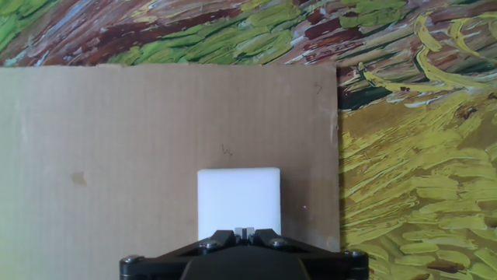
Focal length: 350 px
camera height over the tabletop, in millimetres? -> 331 millimeters
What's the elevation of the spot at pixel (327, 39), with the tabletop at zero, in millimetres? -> 0 millimeters
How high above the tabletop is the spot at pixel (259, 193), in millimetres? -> 41 millimeters
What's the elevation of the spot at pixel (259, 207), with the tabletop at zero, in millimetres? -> 42 millimeters
